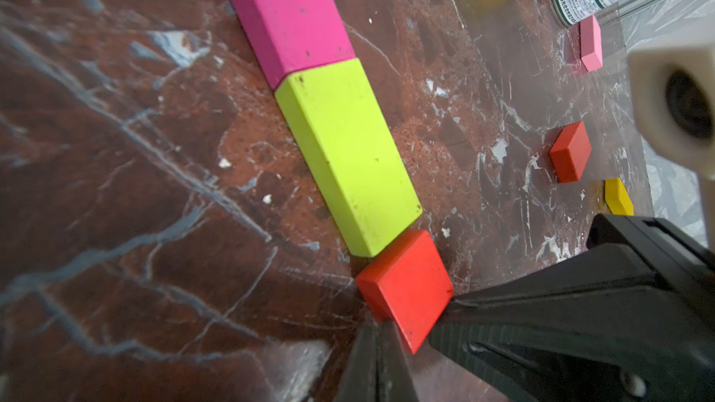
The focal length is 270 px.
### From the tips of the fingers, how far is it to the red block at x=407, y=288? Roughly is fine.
2 cm

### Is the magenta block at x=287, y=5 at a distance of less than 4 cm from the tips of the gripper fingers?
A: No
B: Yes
A

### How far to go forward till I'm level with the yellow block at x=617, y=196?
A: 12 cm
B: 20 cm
B

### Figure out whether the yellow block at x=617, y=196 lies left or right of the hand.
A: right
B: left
A

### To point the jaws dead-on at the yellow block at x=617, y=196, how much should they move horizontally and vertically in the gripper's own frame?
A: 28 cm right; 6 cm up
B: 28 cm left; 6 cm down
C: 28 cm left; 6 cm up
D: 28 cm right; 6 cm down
D

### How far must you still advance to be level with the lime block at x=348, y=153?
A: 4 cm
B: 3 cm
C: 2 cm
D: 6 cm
C

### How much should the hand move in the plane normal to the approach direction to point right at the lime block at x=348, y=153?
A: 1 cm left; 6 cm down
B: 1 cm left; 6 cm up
B

